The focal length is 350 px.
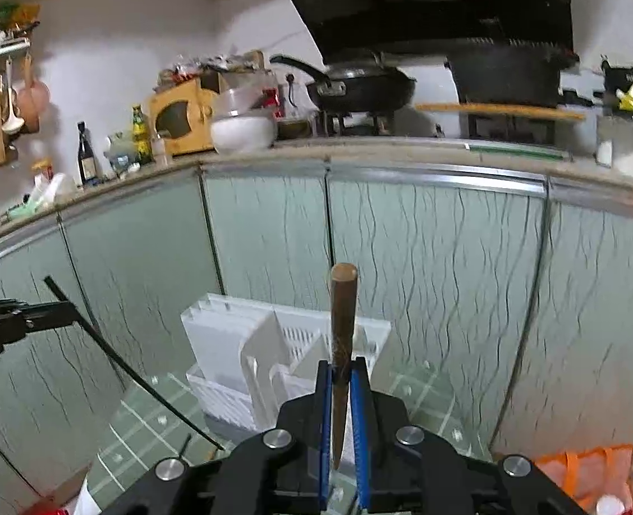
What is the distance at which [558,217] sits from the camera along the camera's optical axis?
0.463 metres

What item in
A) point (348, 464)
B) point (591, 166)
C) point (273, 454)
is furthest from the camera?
point (591, 166)

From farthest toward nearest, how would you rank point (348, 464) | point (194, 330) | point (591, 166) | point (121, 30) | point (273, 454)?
1. point (121, 30)
2. point (591, 166)
3. point (194, 330)
4. point (348, 464)
5. point (273, 454)

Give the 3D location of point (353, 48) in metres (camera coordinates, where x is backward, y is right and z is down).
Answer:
(-1.095, 0.121, -0.771)

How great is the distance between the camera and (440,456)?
6.7cm

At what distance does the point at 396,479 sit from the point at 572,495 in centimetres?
67.1

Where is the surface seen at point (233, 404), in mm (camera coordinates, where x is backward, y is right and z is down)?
(-385, -103, 175)

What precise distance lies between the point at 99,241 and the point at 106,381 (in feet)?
1.275

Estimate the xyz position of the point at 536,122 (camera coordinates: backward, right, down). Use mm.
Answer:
(-687, 535, -351)

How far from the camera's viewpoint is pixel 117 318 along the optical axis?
0.825m

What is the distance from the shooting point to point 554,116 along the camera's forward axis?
54.9cm

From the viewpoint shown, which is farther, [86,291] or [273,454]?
[86,291]

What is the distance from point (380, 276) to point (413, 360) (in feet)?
0.720

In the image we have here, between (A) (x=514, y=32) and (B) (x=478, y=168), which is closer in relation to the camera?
(B) (x=478, y=168)

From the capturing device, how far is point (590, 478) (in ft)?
1.333

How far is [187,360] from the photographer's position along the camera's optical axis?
3.424 feet

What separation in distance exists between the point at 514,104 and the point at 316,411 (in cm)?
79.5

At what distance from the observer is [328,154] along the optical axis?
71.7cm

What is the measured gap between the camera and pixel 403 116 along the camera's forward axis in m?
1.134

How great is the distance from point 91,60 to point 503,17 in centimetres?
149.7

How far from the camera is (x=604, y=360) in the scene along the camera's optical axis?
466 mm

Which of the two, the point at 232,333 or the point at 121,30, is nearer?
the point at 232,333

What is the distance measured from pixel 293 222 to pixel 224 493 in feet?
2.588
